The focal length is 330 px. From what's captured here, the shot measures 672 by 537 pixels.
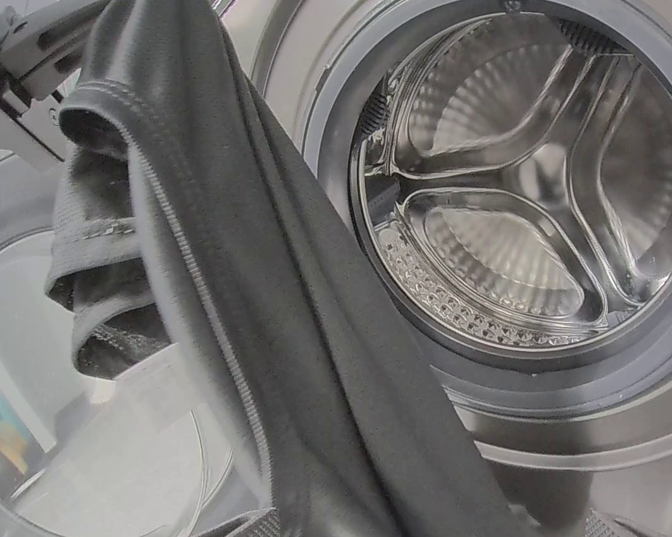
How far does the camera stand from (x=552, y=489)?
22.5 cm

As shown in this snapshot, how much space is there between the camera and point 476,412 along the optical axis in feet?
0.867

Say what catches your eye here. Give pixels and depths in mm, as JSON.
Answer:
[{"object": "drum", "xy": [528, 194], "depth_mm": 426}]

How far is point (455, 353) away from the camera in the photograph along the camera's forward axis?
32.6 cm

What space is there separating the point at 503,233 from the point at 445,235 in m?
0.104

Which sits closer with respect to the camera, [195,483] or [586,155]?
[195,483]

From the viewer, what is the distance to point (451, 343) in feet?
1.096

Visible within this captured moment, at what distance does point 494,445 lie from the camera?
0.852ft

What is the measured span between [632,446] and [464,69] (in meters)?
0.528

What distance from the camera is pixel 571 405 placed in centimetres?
19.4

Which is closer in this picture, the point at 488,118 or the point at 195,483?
the point at 195,483

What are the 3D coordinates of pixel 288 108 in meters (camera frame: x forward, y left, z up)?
(0.289, 0.045, 0.139)

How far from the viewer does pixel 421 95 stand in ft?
1.628

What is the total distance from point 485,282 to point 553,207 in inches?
7.09

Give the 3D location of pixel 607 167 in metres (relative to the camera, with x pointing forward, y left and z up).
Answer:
(0.343, -0.342, 0.158)

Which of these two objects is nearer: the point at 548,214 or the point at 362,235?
the point at 362,235

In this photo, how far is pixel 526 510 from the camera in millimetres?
256

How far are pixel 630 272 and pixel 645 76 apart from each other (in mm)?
281
